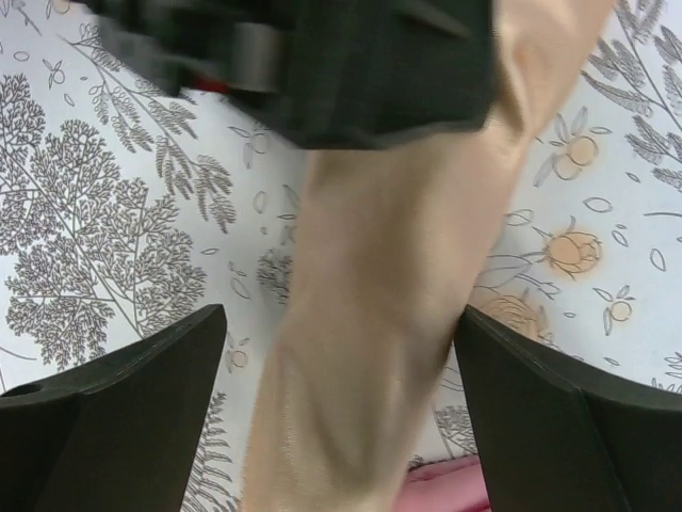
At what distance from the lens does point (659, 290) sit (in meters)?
0.159

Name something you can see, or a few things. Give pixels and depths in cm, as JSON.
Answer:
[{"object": "napkin", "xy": [394, 319], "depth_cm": 13.5}]

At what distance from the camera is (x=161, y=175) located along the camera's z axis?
182 mm

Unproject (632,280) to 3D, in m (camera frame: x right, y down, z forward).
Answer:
(0.112, 0.007, 0.160)

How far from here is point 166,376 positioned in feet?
0.331

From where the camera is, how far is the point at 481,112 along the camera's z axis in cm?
11.0

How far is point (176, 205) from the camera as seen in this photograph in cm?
18.3

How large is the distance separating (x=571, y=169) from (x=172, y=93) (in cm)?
14.5

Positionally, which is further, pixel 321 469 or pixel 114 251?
pixel 114 251

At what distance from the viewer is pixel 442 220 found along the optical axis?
130mm

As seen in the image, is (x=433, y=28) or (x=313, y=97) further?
(x=433, y=28)

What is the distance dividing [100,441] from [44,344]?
164 millimetres

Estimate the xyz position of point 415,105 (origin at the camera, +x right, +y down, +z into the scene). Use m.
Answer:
(0.015, -0.033, 0.088)

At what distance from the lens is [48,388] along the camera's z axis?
0.075 meters

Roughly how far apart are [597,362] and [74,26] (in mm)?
261

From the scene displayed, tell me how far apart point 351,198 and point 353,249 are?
0.054 ft

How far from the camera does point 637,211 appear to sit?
0.156 m

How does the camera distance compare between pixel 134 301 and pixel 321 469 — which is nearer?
pixel 321 469
